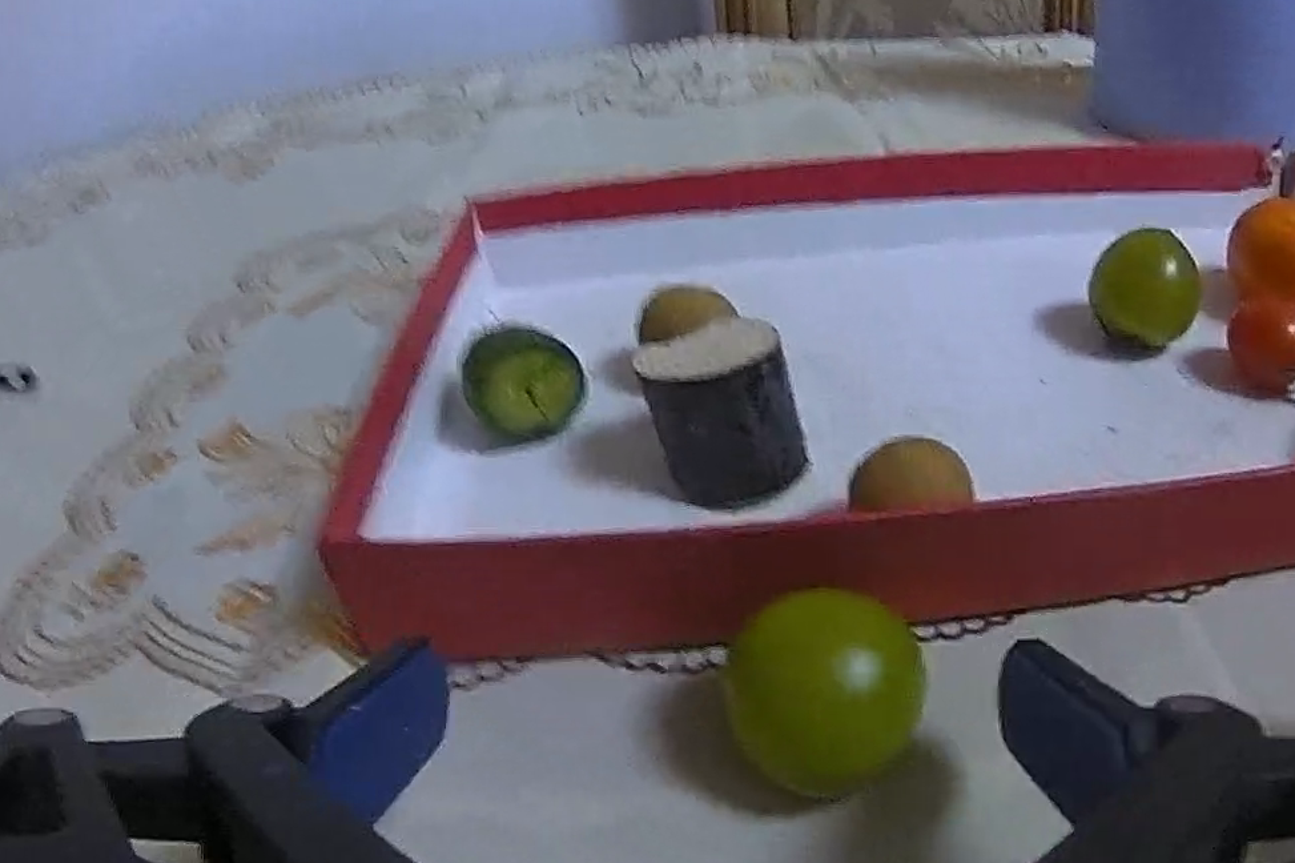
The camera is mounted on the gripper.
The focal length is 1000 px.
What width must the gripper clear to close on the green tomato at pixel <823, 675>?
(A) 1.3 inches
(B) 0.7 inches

(A) 1.3 inches

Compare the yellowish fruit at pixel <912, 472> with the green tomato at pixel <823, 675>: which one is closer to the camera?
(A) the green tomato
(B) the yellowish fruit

(A) the green tomato

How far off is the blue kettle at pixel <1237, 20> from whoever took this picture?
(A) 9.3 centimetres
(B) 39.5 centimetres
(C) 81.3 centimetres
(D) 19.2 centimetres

(B) 39.5 centimetres

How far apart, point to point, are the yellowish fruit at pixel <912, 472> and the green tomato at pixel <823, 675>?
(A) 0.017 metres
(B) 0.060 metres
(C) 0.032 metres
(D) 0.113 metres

(B) 0.060 metres

